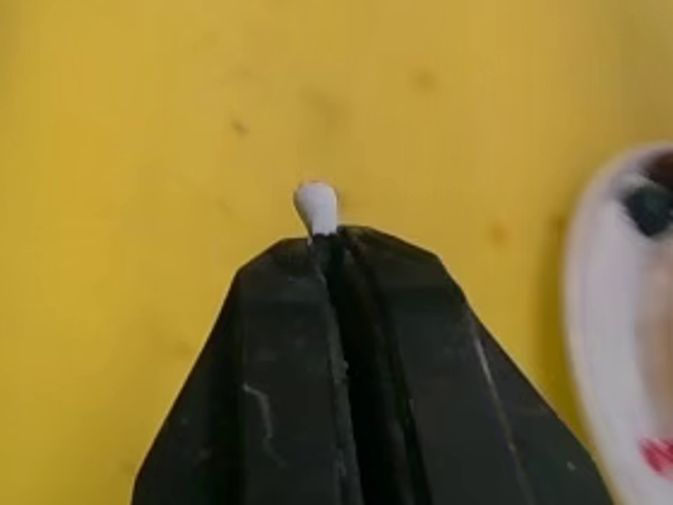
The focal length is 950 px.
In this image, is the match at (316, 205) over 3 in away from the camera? yep
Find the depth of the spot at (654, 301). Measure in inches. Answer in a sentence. The camera sees the spot at (654, 301) at a depth of 8.9 in.
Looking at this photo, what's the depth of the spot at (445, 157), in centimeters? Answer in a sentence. The spot at (445, 157) has a depth from the camera of 22.5 cm.
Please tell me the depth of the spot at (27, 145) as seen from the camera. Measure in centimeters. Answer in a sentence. Relative to the camera, the spot at (27, 145) sits at a depth of 16.5 cm.
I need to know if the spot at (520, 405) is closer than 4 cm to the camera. nope
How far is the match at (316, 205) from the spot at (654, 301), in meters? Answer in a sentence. Measured in 3D, the distance from the match at (316, 205) to the spot at (654, 301) is 0.144 m.
